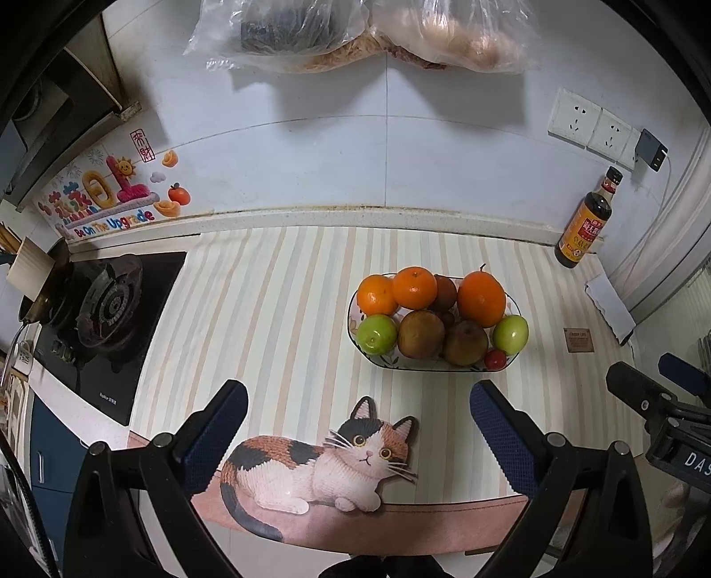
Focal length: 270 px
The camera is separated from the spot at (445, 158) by 15.0 in.
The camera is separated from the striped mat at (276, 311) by 17.1 in.
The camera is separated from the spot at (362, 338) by 13.5 in.
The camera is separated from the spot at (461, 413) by 13.3 in.
